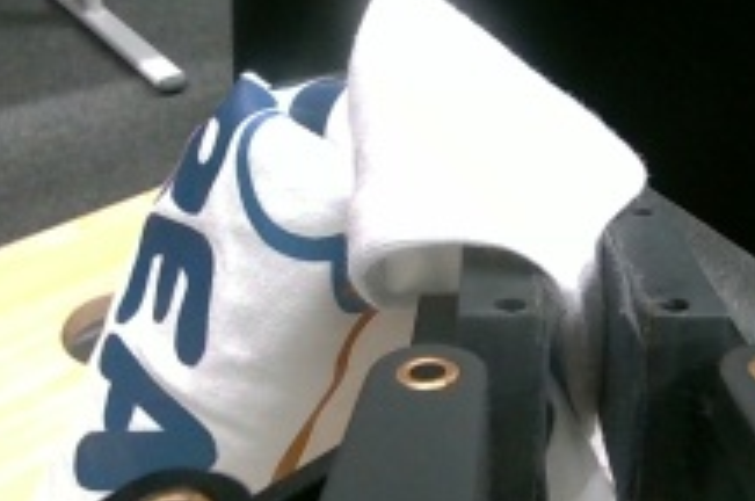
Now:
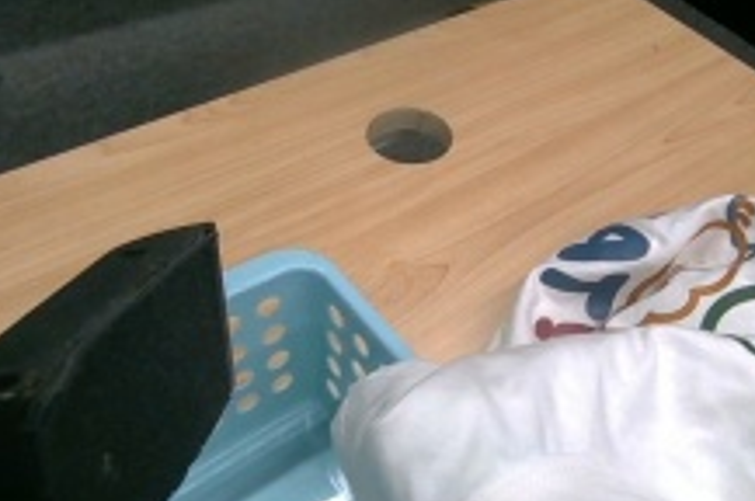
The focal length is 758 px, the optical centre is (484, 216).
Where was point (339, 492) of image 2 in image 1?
out of view
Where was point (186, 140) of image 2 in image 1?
out of view
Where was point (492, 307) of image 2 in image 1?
out of view
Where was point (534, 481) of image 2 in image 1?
out of view
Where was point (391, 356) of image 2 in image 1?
out of view
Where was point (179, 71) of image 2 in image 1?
out of view
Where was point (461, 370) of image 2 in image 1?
out of view
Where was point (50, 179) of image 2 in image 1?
out of view
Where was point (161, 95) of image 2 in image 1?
out of view
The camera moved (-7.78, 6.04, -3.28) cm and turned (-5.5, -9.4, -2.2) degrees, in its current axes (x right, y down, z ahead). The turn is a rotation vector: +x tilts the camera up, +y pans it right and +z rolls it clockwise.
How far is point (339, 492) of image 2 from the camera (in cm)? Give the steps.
In image 1: out of view, so can't triangulate
Depth by eye ~ 29.1 cm
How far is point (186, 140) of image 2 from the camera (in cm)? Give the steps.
In image 1: out of view, so can't triangulate
Depth by eye ~ 41.2 cm
